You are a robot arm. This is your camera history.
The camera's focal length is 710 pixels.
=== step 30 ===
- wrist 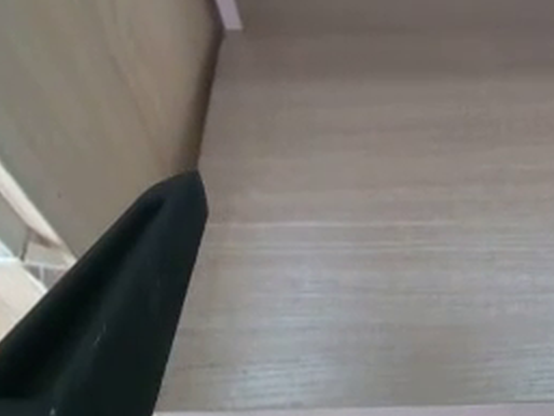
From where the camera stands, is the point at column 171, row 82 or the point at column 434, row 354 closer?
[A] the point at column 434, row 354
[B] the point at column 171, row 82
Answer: [A]
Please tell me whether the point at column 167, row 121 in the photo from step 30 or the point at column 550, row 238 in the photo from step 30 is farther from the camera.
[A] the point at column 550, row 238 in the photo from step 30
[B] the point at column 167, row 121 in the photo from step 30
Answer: [B]
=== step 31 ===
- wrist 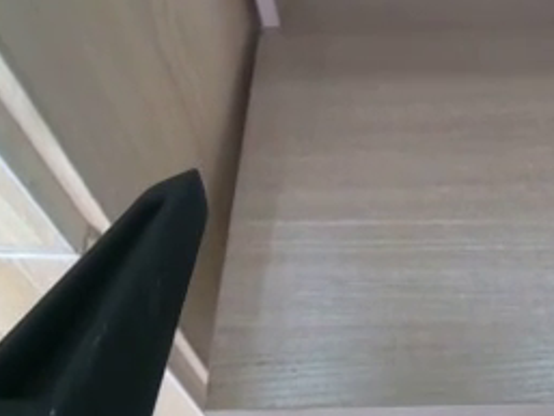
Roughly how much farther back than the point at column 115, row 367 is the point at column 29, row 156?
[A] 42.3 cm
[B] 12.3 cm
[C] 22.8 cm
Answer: [C]
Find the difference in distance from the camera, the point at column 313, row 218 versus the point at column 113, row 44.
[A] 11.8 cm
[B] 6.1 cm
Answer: [A]
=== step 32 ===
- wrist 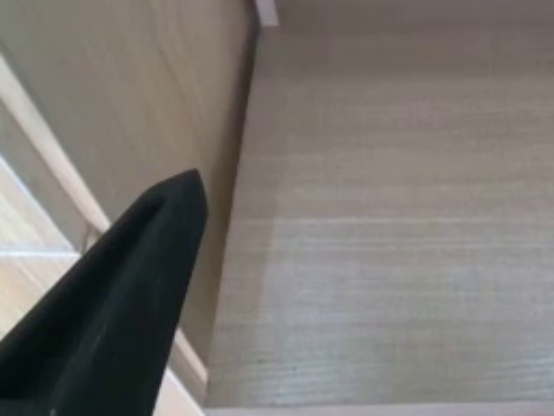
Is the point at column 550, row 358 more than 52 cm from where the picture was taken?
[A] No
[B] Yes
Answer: [A]
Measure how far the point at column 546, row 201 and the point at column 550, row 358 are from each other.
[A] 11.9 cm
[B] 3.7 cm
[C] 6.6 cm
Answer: [A]
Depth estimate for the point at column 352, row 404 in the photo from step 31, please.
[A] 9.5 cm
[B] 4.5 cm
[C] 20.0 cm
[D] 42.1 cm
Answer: [D]
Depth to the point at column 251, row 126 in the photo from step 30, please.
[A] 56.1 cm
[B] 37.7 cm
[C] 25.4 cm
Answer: [A]
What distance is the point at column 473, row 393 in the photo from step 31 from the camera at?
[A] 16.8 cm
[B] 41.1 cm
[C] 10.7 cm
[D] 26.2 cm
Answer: [B]
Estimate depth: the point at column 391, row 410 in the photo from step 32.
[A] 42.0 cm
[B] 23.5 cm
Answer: [A]
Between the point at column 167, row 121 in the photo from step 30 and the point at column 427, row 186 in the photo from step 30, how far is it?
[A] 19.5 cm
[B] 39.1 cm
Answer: [A]
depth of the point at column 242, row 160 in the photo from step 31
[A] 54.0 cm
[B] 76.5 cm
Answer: [A]
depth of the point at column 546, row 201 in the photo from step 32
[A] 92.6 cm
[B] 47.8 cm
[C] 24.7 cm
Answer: [B]
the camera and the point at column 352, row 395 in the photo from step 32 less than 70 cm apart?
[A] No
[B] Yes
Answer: [B]
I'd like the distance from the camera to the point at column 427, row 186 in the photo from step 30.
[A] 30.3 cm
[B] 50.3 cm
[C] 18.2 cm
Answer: [B]
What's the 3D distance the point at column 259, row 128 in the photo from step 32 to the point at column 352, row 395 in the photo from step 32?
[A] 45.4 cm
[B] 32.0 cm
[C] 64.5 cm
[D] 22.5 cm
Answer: [D]
